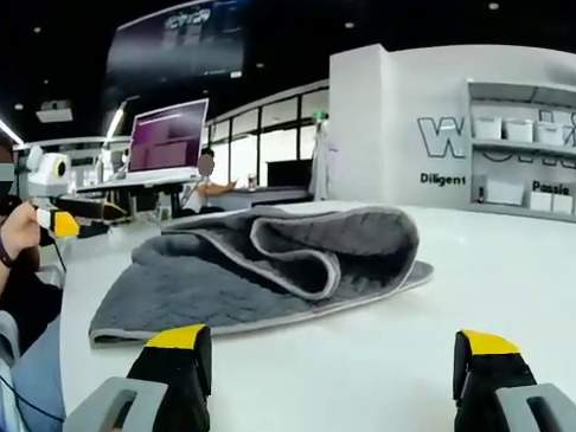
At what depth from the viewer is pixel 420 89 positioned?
2332mm

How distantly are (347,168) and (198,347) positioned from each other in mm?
2916

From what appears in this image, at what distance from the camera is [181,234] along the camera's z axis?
0.34 metres

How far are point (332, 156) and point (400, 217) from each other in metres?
2.80

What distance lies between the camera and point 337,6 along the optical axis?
190.4cm

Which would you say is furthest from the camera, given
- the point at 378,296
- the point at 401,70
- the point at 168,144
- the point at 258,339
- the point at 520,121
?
the point at 401,70

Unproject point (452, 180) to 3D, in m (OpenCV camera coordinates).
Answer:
(1.730, -0.392, 2.241)

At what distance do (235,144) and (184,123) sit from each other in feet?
15.88

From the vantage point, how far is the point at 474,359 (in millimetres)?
62

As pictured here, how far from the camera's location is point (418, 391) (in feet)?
0.32

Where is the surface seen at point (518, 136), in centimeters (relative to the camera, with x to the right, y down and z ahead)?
(196.5, -72.6, 140.8)

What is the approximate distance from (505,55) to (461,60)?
573 millimetres

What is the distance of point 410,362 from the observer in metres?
0.12

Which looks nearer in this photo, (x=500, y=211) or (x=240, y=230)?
(x=240, y=230)

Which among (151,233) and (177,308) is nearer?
(177,308)

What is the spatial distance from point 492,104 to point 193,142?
2.74 m

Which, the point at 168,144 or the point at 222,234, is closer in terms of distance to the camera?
the point at 222,234

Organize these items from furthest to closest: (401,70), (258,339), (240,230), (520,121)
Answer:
(401,70), (520,121), (240,230), (258,339)

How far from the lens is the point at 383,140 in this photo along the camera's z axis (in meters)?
2.53

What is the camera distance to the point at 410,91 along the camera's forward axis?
241.1cm

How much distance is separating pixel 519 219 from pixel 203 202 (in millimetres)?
2741

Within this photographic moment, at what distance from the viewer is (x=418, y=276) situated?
24.5 cm

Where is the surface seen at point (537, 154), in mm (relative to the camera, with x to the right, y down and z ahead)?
(2455, -655, 1512)
